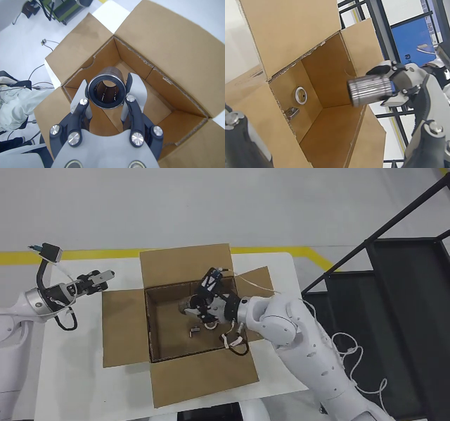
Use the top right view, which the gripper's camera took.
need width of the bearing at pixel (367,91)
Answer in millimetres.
My estimate is 50mm.
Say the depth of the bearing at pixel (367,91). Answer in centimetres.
Maybe 32cm.
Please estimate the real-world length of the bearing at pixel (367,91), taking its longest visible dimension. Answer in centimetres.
It's 8cm long.
